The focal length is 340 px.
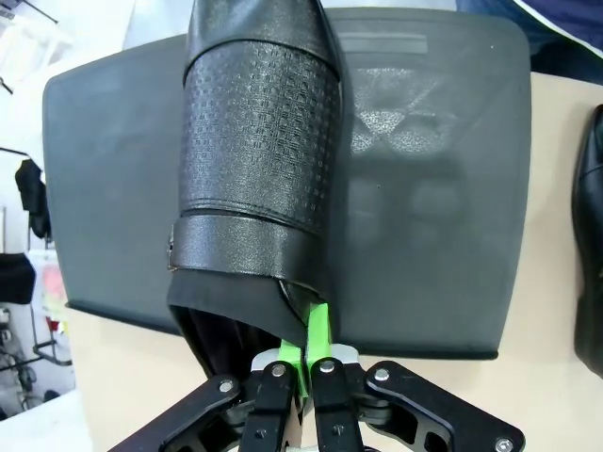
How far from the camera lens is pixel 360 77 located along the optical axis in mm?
202

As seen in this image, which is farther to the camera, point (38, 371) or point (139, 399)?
point (38, 371)

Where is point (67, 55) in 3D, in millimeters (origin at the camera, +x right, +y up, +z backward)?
(-1520, 1137, -1612)

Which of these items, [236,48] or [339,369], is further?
[236,48]

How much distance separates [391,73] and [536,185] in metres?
0.194

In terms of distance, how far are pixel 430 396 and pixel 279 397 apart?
0.044m

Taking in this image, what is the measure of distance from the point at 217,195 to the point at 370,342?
0.180m

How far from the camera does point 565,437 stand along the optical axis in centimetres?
25.8

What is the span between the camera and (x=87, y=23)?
1587 mm

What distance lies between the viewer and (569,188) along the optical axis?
0.265 metres

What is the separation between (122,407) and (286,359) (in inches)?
16.15

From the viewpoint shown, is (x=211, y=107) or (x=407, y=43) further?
(x=407, y=43)

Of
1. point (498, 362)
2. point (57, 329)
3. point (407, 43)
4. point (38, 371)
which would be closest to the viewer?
point (407, 43)

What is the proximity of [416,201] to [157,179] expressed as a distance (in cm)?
19.4

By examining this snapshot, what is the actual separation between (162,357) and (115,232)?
0.172 metres

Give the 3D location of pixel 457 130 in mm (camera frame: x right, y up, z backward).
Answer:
(98, 65, -197)

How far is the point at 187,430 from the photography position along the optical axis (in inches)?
3.28

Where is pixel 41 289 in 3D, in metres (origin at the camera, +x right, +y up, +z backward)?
(-1.303, -0.287, -1.335)

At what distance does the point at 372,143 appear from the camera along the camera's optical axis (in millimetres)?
212

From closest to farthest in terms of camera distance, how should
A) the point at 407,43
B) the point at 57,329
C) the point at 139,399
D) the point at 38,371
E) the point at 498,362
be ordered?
1. the point at 407,43
2. the point at 498,362
3. the point at 139,399
4. the point at 57,329
5. the point at 38,371

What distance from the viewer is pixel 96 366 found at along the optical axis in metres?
0.390

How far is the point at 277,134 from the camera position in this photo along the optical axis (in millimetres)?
127

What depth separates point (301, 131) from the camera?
13.1cm
